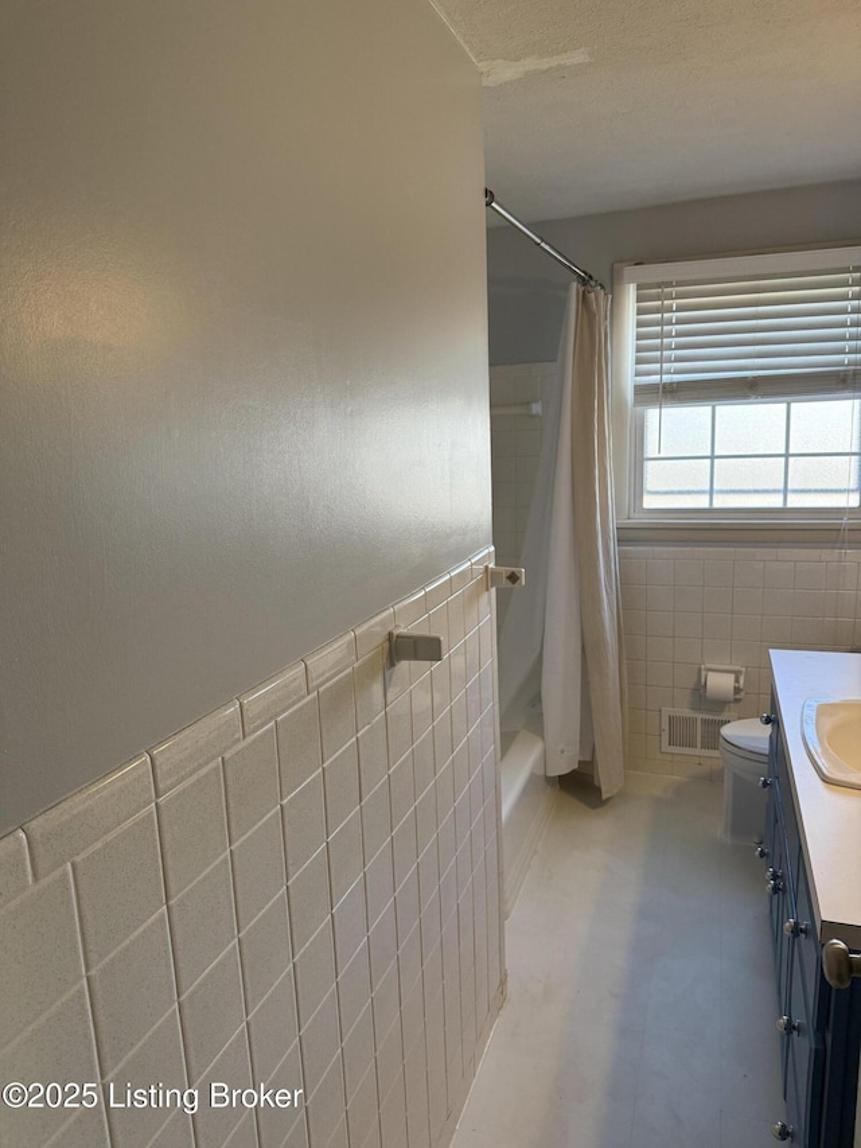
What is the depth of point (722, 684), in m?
3.064
